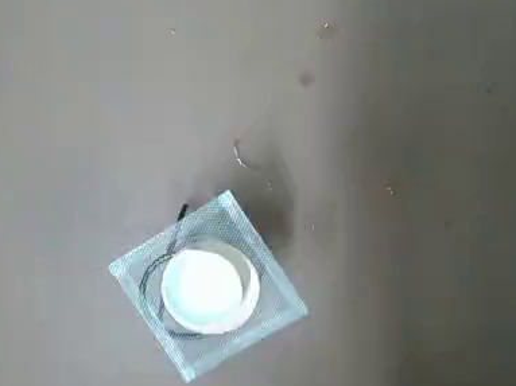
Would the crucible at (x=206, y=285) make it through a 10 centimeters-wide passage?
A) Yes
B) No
A) Yes
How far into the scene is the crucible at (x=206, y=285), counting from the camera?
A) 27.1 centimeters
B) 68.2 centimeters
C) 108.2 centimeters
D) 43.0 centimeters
D) 43.0 centimeters
